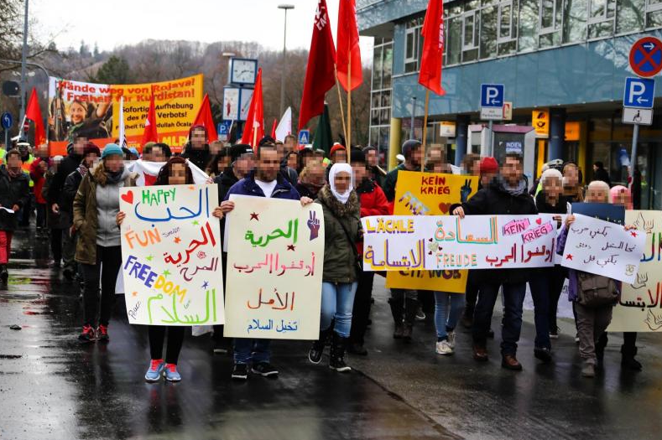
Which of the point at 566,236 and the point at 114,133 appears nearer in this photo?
the point at 566,236

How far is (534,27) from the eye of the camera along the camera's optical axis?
30.0 meters

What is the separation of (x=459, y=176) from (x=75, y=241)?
641 centimetres

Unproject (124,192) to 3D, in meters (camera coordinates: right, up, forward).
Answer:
(-1.65, 0.22, 7.89)

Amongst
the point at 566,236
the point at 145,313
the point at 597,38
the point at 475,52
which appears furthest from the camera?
the point at 475,52

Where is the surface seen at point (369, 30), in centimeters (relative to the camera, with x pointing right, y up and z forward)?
(173, 852, 4441)

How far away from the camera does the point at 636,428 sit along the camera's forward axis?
7040 mm

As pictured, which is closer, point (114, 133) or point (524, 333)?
point (524, 333)

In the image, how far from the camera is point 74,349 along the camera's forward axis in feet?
29.3

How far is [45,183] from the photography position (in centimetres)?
1728

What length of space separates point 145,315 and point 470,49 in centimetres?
2862

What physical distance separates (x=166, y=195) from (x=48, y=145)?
13175 millimetres

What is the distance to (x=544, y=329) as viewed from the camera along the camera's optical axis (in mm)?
9391

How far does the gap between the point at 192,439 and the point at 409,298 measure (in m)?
4.35

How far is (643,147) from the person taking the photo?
27.1 meters

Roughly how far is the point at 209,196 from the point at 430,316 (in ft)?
15.5

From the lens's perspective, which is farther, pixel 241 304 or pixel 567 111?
pixel 567 111

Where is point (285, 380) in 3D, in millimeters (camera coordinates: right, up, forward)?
(-369, -1303, 8039)

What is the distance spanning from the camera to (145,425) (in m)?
6.45

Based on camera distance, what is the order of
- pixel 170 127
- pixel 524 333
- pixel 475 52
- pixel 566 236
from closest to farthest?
1. pixel 566 236
2. pixel 524 333
3. pixel 170 127
4. pixel 475 52

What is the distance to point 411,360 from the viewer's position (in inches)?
359

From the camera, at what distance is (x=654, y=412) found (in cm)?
758

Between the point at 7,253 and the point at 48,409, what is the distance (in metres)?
7.67
